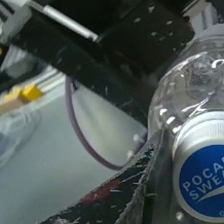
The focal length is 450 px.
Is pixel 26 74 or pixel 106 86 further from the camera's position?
pixel 26 74

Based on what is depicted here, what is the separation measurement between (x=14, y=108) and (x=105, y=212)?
3.061ft

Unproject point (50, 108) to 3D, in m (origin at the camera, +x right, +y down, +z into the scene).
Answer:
(-0.111, -0.008, 0.916)

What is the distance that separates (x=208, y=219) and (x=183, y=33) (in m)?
0.149

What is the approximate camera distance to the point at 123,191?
0.319ft

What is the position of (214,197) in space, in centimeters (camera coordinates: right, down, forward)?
(3.3, 2.8, 14.3)

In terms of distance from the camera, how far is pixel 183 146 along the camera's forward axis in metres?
0.143

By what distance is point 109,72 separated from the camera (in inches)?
9.45

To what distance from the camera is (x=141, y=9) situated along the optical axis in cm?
24.8

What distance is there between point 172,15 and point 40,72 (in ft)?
2.669

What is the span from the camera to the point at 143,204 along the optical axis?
8.9 centimetres

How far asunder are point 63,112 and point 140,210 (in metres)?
0.790

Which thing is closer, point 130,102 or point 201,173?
point 201,173

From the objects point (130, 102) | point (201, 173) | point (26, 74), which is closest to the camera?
point (201, 173)

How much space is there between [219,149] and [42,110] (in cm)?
80.7

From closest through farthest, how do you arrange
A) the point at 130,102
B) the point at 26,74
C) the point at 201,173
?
the point at 201,173
the point at 130,102
the point at 26,74

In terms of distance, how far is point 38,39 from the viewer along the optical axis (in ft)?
0.758

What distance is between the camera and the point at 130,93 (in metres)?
0.241

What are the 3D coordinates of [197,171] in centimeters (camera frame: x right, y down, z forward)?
(2.7, 1.9, 14.1)

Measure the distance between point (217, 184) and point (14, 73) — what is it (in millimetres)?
1041

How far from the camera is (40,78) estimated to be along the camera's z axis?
103.2 centimetres

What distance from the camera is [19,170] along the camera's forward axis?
2.746 feet
